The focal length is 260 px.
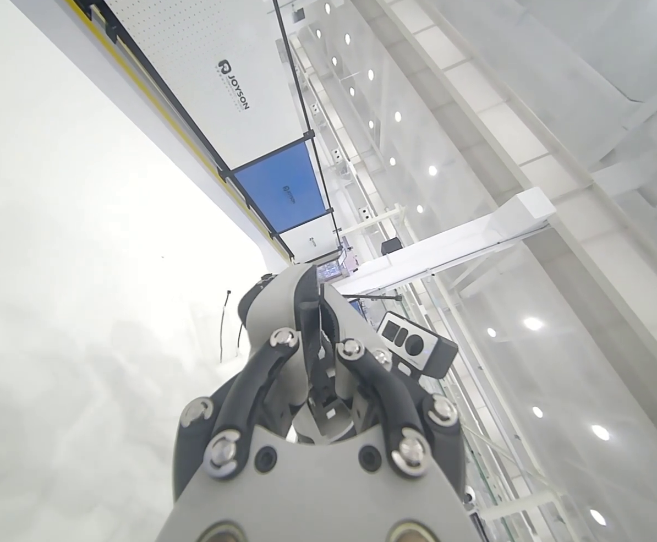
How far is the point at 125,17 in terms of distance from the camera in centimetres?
122.2

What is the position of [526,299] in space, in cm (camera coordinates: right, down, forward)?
(262.5, 37.2, 339.4)

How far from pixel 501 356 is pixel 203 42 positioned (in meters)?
5.261

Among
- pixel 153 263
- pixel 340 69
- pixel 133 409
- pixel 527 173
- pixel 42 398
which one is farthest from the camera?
pixel 340 69

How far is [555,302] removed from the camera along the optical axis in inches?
117.31

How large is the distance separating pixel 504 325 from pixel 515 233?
6.240 feet

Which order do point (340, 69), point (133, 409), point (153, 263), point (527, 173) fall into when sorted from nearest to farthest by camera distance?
point (133, 409) < point (153, 263) < point (527, 173) < point (340, 69)

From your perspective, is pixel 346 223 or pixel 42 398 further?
pixel 346 223

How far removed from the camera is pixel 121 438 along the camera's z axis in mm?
172

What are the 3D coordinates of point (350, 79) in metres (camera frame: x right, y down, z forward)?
(0.452, -3.957, 5.325)

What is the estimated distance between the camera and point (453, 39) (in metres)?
3.219

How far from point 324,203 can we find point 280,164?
33.57 inches

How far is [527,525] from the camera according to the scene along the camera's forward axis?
12.064 ft

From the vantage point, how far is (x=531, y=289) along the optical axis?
10.745 feet

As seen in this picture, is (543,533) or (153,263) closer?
(153,263)

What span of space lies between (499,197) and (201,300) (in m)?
3.963

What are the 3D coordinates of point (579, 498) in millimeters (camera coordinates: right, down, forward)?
(3446, 3102, 3134)

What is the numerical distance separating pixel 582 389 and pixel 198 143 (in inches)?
188.15

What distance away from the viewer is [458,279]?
450.9cm

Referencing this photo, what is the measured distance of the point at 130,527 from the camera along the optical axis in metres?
0.147

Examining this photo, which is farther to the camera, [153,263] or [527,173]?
[527,173]

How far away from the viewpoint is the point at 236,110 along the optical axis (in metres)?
1.820

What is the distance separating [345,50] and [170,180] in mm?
5898
